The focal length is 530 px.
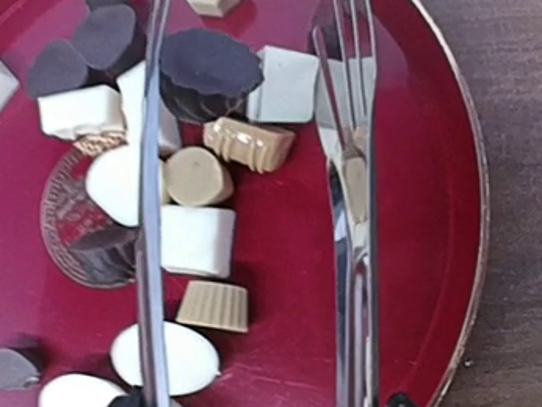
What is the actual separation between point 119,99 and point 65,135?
1.26 inches

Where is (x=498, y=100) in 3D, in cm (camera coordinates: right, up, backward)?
(9.0, 3.8, -19.3)

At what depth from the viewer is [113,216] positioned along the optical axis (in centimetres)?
20.1

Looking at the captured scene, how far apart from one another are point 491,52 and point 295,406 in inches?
6.19

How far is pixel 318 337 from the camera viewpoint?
0.191m

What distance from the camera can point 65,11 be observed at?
0.251 m

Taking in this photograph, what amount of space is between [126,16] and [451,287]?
0.567 ft

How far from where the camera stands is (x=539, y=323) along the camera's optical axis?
0.175 meters

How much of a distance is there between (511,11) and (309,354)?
0.160m

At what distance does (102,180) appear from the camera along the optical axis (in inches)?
7.98

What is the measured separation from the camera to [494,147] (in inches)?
7.51

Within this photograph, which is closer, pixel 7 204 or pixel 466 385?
pixel 466 385

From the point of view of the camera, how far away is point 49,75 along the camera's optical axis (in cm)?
22.1

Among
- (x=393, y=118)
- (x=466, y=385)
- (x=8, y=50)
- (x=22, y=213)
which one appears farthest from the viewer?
(x=8, y=50)

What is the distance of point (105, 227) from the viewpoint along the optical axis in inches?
8.22

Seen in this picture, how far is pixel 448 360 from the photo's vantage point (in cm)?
15.6

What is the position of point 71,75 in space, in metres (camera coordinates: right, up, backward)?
(-0.088, 0.055, -0.219)

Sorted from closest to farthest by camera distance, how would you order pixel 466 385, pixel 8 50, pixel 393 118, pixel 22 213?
1. pixel 466 385
2. pixel 393 118
3. pixel 22 213
4. pixel 8 50

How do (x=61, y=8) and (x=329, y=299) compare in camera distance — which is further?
(x=61, y=8)

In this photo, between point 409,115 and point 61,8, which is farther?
point 61,8

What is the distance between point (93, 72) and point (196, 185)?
0.075 m

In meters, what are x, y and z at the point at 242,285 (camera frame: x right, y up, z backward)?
(-0.011, -0.031, -0.202)

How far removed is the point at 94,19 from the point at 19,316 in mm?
141
